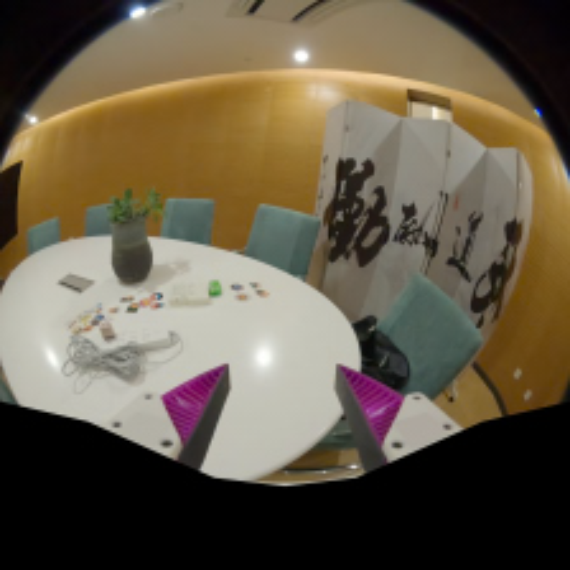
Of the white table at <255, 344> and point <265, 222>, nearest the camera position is the white table at <255, 344>.
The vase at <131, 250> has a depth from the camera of 72 cm.
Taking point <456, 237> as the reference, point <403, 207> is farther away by 22 cm.
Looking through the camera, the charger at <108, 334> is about 46 cm away.
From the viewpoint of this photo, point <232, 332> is 66 cm away.
